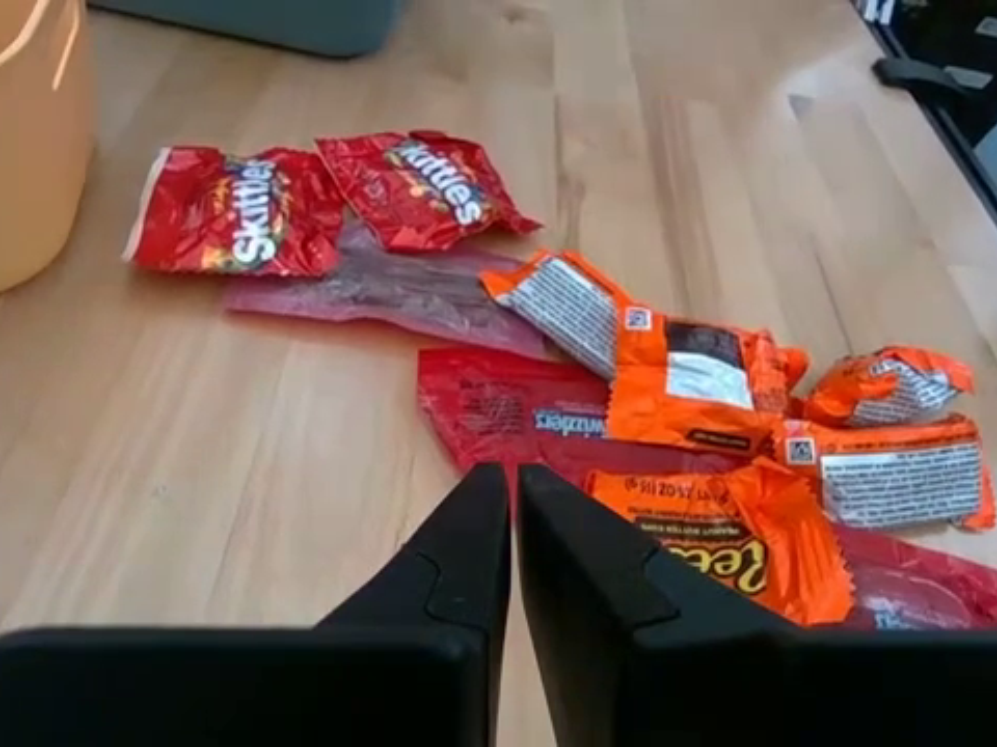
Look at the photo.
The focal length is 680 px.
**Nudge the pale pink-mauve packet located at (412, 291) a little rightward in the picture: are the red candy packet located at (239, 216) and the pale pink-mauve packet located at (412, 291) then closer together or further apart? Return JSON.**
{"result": "further apart"}

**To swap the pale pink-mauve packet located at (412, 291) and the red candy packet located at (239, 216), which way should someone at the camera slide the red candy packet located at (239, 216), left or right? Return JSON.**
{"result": "right"}

